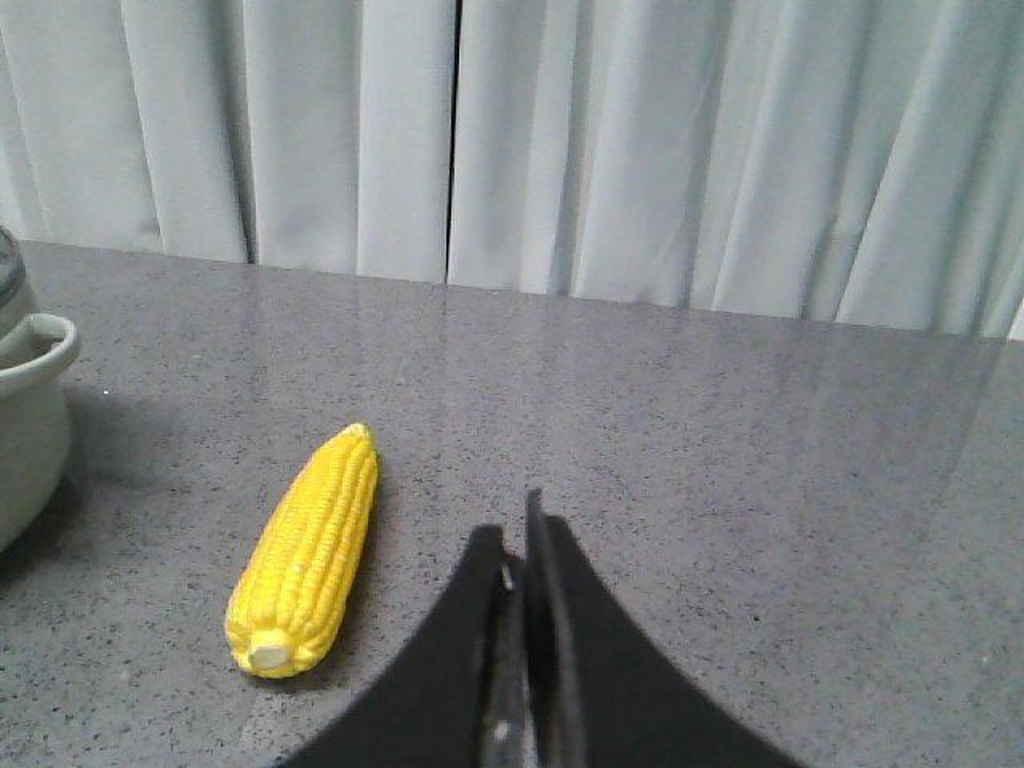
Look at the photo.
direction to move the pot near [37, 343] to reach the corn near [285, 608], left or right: right
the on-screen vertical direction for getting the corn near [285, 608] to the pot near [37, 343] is up
